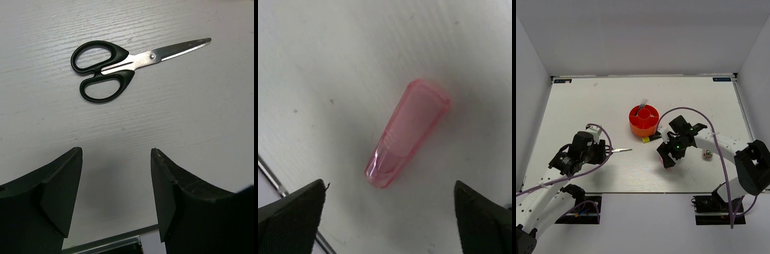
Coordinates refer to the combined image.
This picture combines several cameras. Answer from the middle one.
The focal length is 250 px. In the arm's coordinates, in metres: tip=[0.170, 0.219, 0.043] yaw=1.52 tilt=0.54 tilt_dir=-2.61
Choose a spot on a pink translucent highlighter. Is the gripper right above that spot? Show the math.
Pink translucent highlighter: pixel (409, 131)
Spot straight below the gripper: (402, 166)
Offset right in the picture ≈ 0.005 m
Offset up in the picture ≈ 0.027 m
Picture right, in the arm's axes = (cos(yaw), sin(yaw)) = (cos(1.52), sin(1.52)) = (0.051, 0.999)
Picture up, in the arm's axes = (-sin(yaw), cos(yaw)) = (-0.999, 0.051)
Move = offset right × picture right + offset up × picture up = 0.005 × (0.051, 0.999) + 0.027 × (-0.999, 0.051) = (-0.027, 0.006) m
Target = tip + move = (0.170, 0.219) + (-0.027, 0.006) = (0.143, 0.225) m
Distance to move = √((-0.027)² + 0.006²) = 0.028 m
Lined up (within 0.02 m)? 0.028 ≥ 0.02, so no
